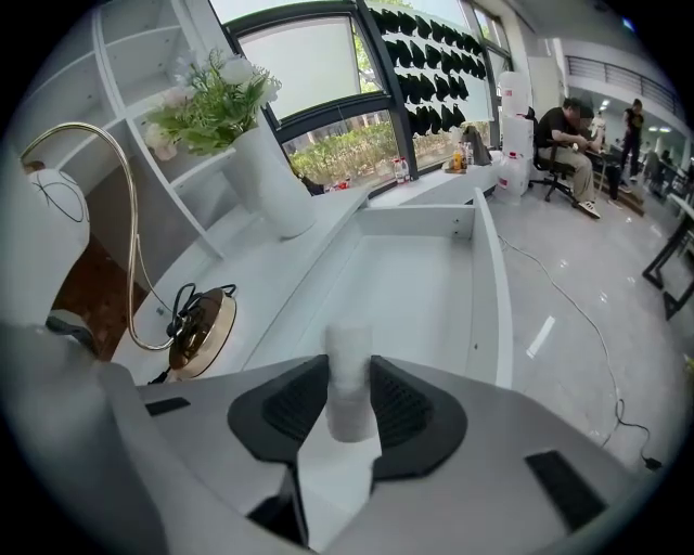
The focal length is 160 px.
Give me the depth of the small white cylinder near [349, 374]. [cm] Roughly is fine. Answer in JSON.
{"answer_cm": 11}
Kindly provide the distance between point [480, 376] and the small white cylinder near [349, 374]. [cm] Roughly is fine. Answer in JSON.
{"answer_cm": 14}
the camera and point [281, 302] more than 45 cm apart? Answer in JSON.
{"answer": false}
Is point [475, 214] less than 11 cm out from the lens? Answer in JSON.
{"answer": false}
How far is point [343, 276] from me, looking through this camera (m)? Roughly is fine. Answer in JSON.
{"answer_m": 0.38}
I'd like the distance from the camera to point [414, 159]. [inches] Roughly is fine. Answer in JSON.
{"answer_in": 44}
